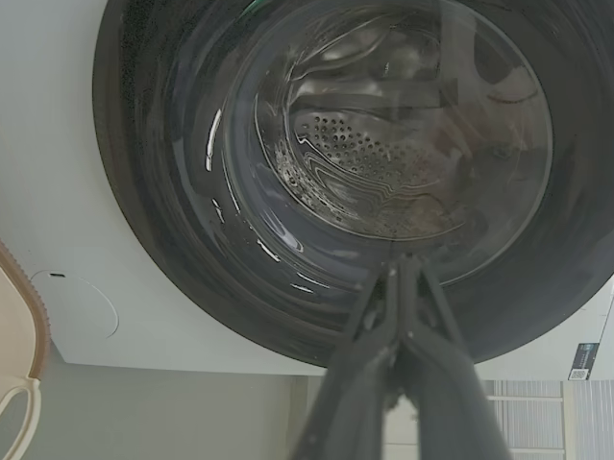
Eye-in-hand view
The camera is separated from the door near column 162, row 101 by 43.2 cm.
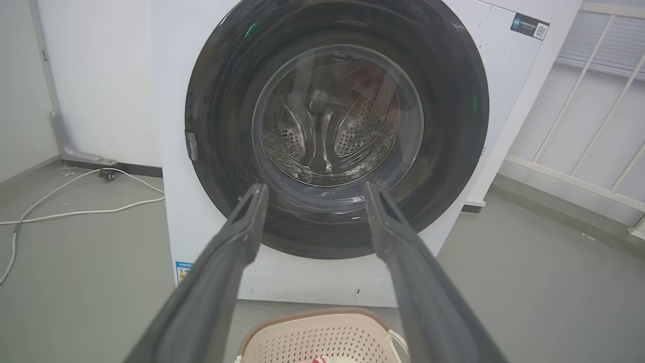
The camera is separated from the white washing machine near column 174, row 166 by 43.7 cm.
